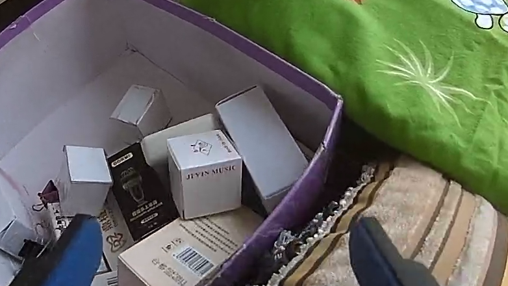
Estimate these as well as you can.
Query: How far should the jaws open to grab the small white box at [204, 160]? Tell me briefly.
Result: 46 millimetres, roughly.
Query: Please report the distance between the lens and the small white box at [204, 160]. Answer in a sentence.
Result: It's roughly 248 millimetres from the lens.
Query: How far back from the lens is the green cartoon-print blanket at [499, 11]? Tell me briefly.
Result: Approximately 261 millimetres.
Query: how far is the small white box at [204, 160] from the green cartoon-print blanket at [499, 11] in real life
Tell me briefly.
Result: Around 260 millimetres.
